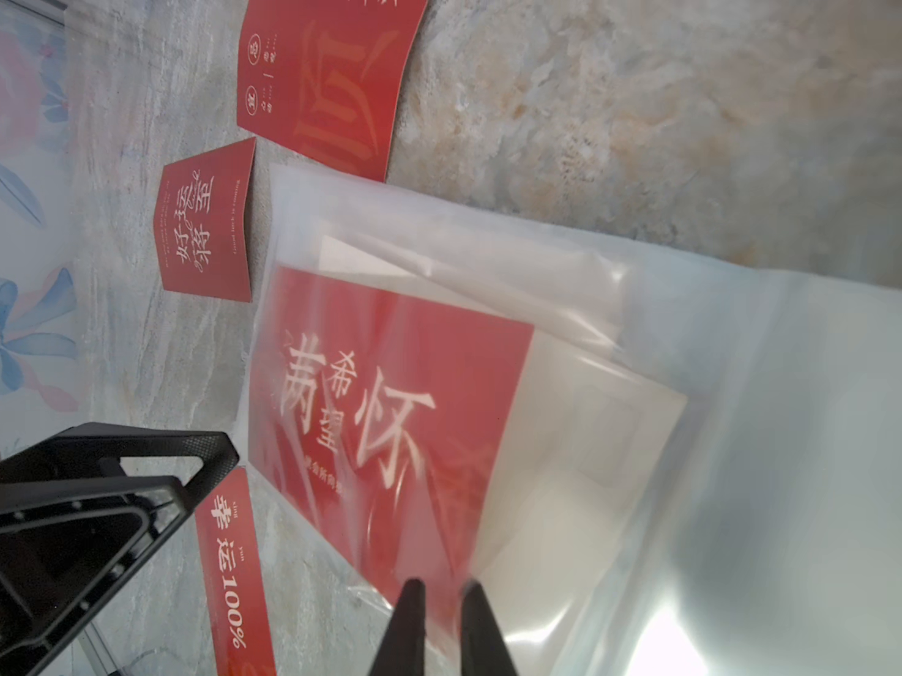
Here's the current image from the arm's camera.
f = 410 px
- the red card seen at (204, 182) forward distance from tips along the approach axis: 24 cm
- lateral gap from the fingertips to the red card seen at (204, 182): Left by 17 cm
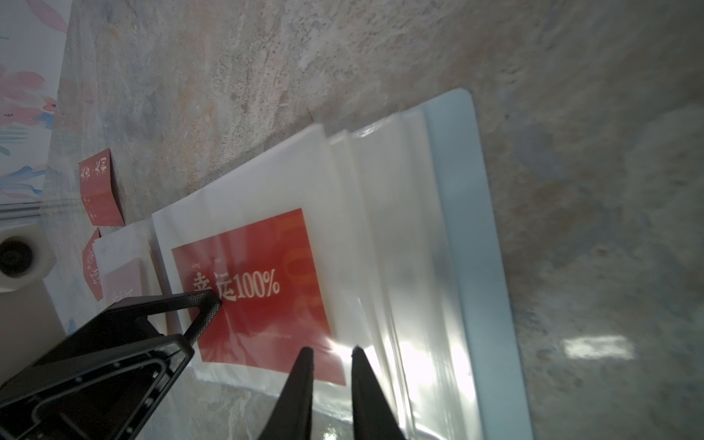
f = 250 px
- the red card seen at (253, 263) forward distance from tips along the approach axis: 7 cm
- lateral gap from the fingertips to the red card seen at (253, 263): Left by 6 cm
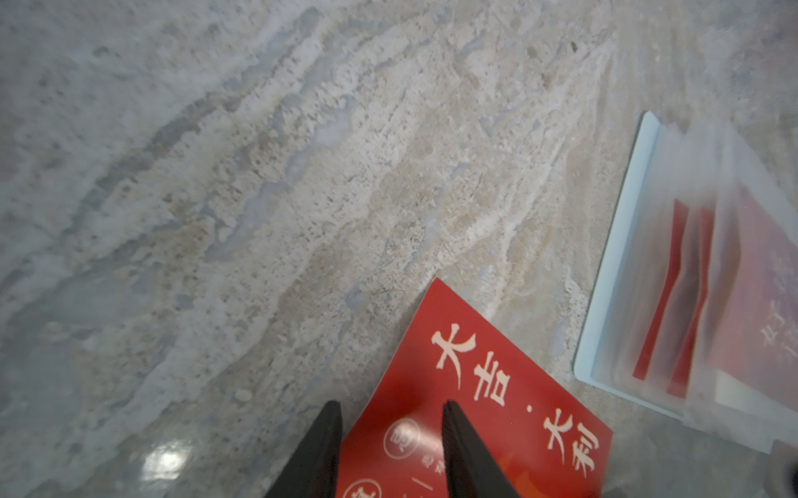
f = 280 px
- the red card seen at (455, 360) forward distance from tips along the approach axis: 2 cm
